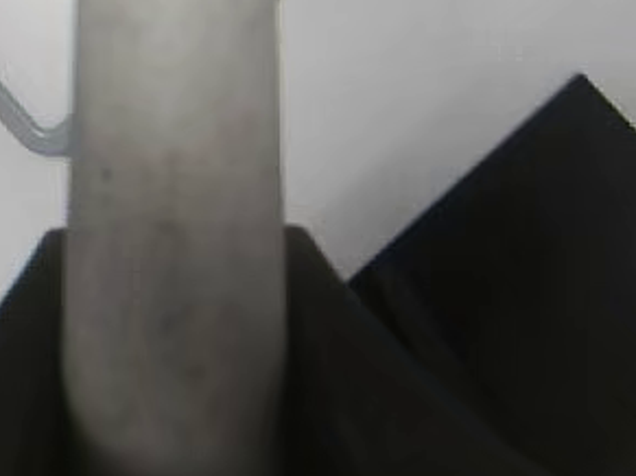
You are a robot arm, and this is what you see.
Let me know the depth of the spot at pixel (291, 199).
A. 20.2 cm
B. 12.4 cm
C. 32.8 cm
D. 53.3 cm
C. 32.8 cm
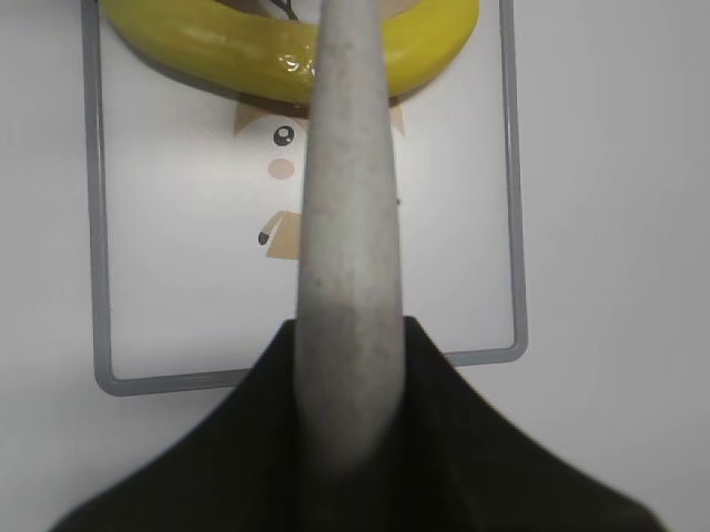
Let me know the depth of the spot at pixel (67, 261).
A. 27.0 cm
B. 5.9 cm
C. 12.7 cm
A. 27.0 cm
